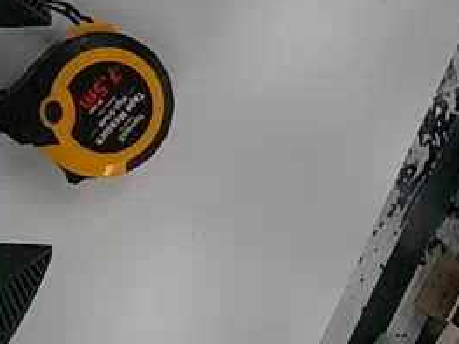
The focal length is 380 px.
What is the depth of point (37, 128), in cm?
17.4
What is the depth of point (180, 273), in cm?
28.7
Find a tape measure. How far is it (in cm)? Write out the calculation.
Position in the image: (86, 107)
Edges: (40, 57), (144, 161)
Size in pixels = sqrt((144 - 40)**2 + (161 - 57)**2) = 147 px
True size ~ 7.3 cm
Depth = focal length * true size / size in pixels = 380 * 7.3 / 147 = 18.9 cm
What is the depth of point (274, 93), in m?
0.299
